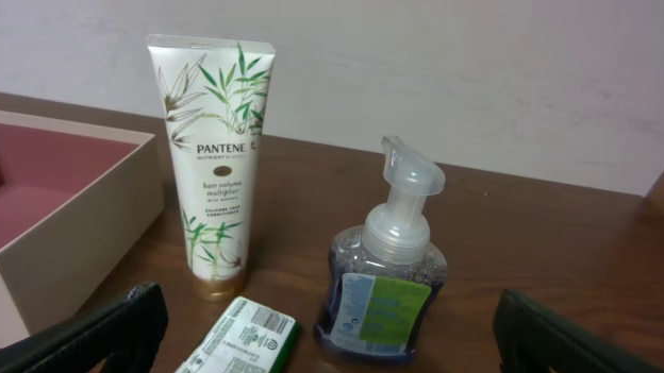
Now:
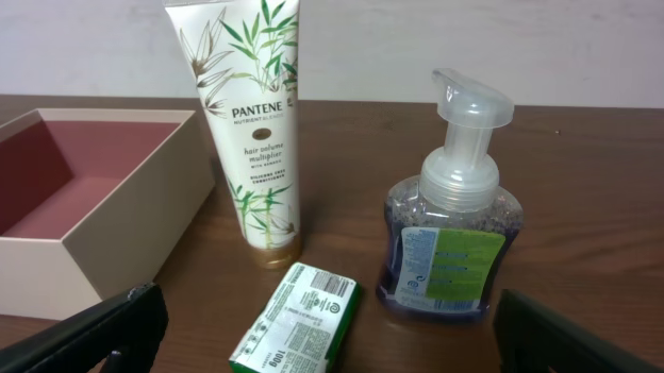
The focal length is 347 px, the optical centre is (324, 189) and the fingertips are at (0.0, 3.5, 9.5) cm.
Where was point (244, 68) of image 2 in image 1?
[214, 110]
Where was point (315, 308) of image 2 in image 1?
[253, 344]
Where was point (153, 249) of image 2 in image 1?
[90, 271]
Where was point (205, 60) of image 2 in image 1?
[179, 97]
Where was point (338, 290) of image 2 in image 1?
[278, 327]
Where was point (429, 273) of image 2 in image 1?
[363, 317]
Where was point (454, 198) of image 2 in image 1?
[391, 251]
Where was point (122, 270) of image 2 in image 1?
[54, 293]
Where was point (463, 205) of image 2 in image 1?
[398, 258]
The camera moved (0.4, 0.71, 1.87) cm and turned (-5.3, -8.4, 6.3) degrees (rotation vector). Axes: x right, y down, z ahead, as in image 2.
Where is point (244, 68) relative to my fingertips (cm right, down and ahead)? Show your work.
In image 1: (214, 110)
Lens distortion: small
Without the rotation = (214, 110) rotated by (5.3, 8.4, -6.3) degrees = (256, 89)
Disparity in y = 89 − 68 = 21 px
Pixels from centre = 89 − 189 = -100 px
Depth = (focal length × move down − pixels from centre × move ahead) ÷ disparity = (347 × 0.71 − (-100) × 1.87) ÷ 21 = (246.37 − (-187)) ÷ 21 = 433.37 ÷ 21 = 20.6 cm
Right of the camera = (x − centre x) × depth ÷ focal length = (244 − 324) × 20.6 ÷ 347 = -4.7 cm
Down from the camera = (y − centre y) × depth ÷ focal length = (68 − 189) × 20.6 ÷ 347 = -7.2 cm
From the fingertips = (right, down, depth) − fingertips = (-4.7, -7.2, 20.6) − (0.0, 3.5, 9.5) = (-4.7, -10.7, 11.1) cm
Would closing now pinch that exact spot? no
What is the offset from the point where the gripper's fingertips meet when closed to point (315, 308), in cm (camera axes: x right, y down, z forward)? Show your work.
In image 1: (253, 344)
Lens distortion: small
Without the rotation = (253, 344) rotated by (5.3, 8.4, -6.3) degrees = (321, 309)
Disparity in x = 321 − 315 = 6 px, too small to triangulate
Estimated depth ≈ 23.6 cm
Right of the camera = (x − centre x) × depth ÷ focal length = (315 − 324) × 23.6 ÷ 347 = -0.6 cm
Down from the camera = (y − centre y) × depth ÷ focal length = (308 − 189) × 23.6 ÷ 347 = 8.1 cm
From the fingertips = (right, down, depth) − fingertips = (-0.6, 8.1, 23.6) − (0.0, 3.5, 9.5) = (-0.6, 4.6, 14.1) cm
Would closing now pinch that exact spot? no
